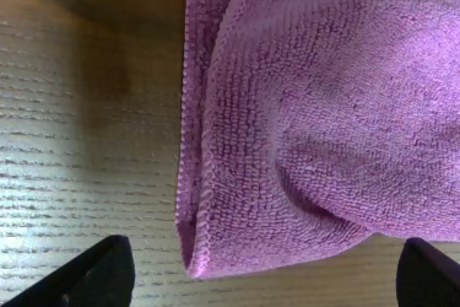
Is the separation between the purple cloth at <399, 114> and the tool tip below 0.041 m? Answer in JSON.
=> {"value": false}
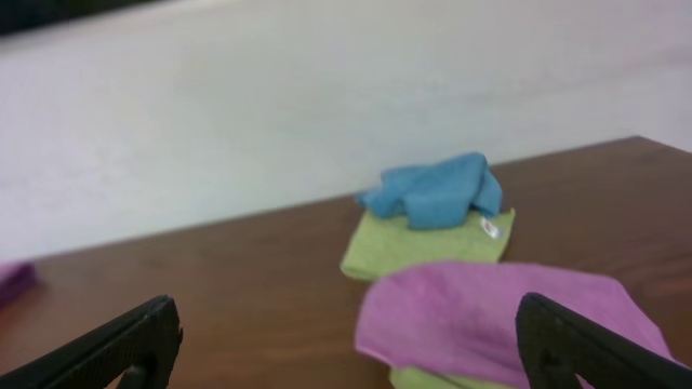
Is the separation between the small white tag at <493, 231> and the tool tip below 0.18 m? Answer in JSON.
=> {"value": false}
